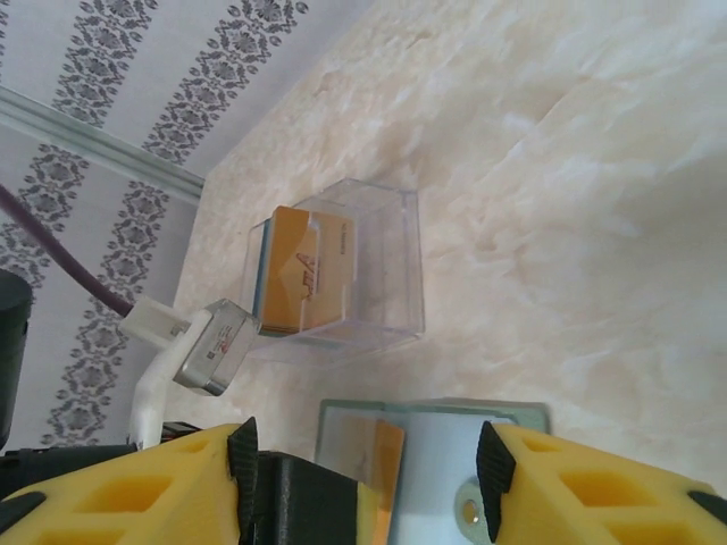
Prompt: What is the distance between the camera and the spot at pixel (610, 288)?
(A) 65 millimeters
(B) 130 millimeters
(C) 185 millimeters
(D) 92 millimeters
Response: (C) 185 millimeters

Prompt: Is the spot at pixel (287, 391) or the spot at pixel (55, 384) the nearer one?
(A) the spot at pixel (287, 391)
(B) the spot at pixel (55, 384)
Response: (A) the spot at pixel (287, 391)

Prompt: need distance the spot at pixel (287, 391) to the spot at pixel (53, 57)
(A) 1254 millimeters
(B) 582 millimeters
(C) 5825 millimeters
(D) 2703 millimeters
Response: (B) 582 millimeters

Prompt: Which is closest to the camera between the spot at pixel (126, 408) and the spot at pixel (690, 452)?
(A) the spot at pixel (126, 408)
(B) the spot at pixel (690, 452)
Response: (B) the spot at pixel (690, 452)

Prompt: How far away from the viewer does the spot at pixel (53, 57) sit?
(A) 348 millimeters
(B) 597 millimeters
Response: (B) 597 millimeters

